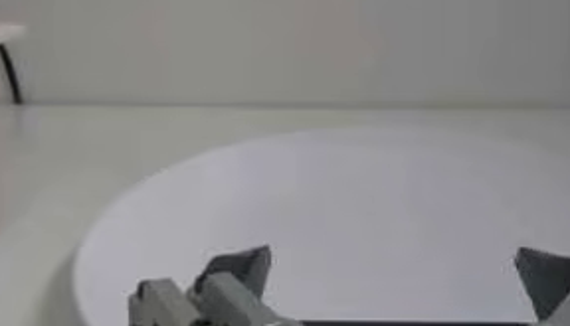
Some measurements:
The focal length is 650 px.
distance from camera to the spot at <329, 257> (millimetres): 373
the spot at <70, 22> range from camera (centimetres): 64.8
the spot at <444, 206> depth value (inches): 16.4
